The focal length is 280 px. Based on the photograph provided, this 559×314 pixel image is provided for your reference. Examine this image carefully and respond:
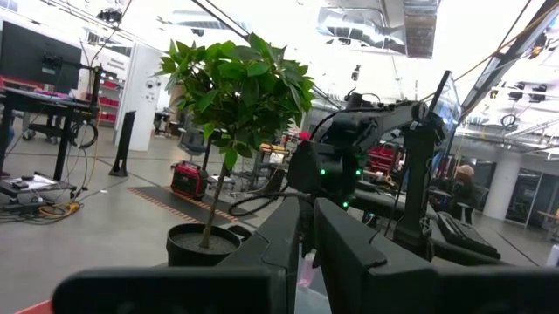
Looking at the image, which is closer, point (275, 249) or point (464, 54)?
point (275, 249)

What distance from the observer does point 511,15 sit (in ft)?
10.21

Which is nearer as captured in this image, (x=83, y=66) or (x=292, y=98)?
(x=292, y=98)

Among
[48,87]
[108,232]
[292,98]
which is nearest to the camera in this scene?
[292,98]

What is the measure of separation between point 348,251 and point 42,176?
3.72 meters

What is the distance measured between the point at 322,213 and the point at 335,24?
4.37 m

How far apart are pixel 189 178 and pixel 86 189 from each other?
112.6 cm

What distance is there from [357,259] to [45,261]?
2335 mm

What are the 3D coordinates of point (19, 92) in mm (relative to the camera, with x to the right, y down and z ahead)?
(-2311, -596, 2468)

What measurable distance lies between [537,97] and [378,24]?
2.58 metres

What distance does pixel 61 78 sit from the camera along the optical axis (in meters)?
2.83

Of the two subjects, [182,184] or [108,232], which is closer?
[108,232]

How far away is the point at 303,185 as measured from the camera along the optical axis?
427 millimetres

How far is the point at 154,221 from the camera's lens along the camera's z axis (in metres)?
2.59

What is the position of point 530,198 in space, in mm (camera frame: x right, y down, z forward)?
(3771, 589, 4243)

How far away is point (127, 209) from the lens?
272.5cm

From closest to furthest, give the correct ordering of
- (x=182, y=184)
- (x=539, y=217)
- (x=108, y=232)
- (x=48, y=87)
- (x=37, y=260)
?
(x=37, y=260), (x=108, y=232), (x=48, y=87), (x=182, y=184), (x=539, y=217)

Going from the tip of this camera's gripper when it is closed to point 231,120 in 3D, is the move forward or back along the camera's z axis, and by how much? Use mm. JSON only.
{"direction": "forward", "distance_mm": 305}

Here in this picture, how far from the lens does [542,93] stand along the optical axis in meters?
4.02

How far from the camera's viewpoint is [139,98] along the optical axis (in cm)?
456.5

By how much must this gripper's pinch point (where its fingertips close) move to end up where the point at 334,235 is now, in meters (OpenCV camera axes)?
(0.004, 0.002, -0.033)

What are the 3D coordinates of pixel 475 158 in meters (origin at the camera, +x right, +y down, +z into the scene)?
(3.124, -0.021, 4.525)

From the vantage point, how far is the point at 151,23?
15.127ft

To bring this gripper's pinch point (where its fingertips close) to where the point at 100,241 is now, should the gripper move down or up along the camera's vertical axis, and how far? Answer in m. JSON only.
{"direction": "down", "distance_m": 0.588}

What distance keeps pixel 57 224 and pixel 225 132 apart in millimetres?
2525

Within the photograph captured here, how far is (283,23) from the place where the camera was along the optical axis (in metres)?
4.24

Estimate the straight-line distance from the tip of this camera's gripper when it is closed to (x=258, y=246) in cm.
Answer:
4.5
